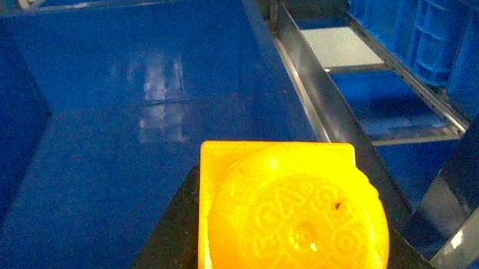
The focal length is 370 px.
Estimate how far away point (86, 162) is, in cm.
49.7
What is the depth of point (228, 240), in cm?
6.2
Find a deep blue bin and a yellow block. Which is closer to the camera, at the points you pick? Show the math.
Deep blue bin: pixel (416, 16), depth ≈ 61.9 cm
Yellow block: pixel (294, 231), depth ≈ 6.1 cm
Depths: 6.1 < 61.9
Closer: yellow block
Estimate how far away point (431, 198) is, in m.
0.277
